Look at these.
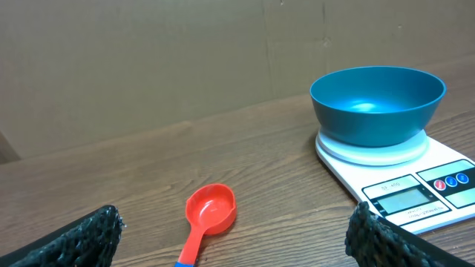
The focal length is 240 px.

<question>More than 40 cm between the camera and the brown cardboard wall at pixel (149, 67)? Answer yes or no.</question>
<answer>Yes.</answer>
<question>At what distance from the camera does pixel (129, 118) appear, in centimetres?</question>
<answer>58.9 cm.</answer>
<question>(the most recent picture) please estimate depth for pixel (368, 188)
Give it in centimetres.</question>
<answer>28.6 cm.</answer>
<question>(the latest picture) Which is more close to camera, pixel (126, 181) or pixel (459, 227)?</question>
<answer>Pixel (459, 227).</answer>
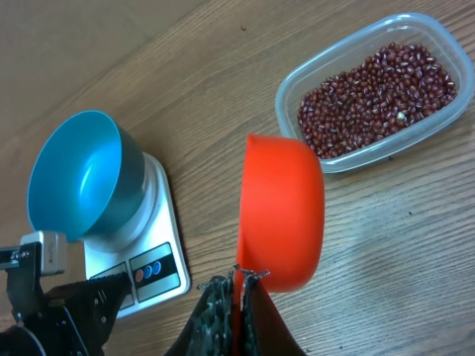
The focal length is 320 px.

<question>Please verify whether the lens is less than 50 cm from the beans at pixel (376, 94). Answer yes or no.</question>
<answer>Yes.</answer>
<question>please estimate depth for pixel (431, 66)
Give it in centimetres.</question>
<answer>27.8 cm.</answer>
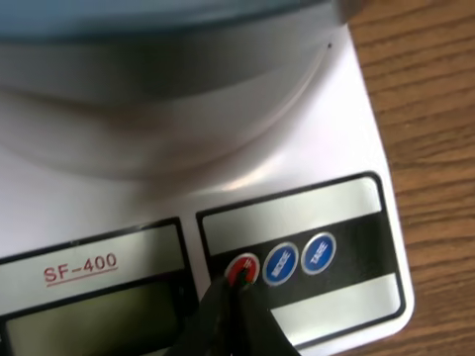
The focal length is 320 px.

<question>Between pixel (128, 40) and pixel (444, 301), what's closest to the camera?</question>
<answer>Pixel (128, 40).</answer>
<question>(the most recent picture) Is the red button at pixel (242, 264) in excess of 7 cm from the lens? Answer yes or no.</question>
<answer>Yes.</answer>
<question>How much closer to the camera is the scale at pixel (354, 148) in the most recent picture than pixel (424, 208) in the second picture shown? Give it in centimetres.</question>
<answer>17.6 cm.</answer>
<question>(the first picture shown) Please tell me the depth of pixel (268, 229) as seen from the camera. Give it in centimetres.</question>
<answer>28.8 cm.</answer>
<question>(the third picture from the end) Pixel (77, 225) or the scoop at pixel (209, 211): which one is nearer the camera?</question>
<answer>Pixel (77, 225).</answer>
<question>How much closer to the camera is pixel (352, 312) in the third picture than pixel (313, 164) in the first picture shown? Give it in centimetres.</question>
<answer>25.8 cm.</answer>
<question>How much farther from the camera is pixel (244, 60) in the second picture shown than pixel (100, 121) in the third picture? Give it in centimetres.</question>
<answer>35.0 cm.</answer>
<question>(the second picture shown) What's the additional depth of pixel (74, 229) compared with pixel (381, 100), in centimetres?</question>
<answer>12.4 cm.</answer>
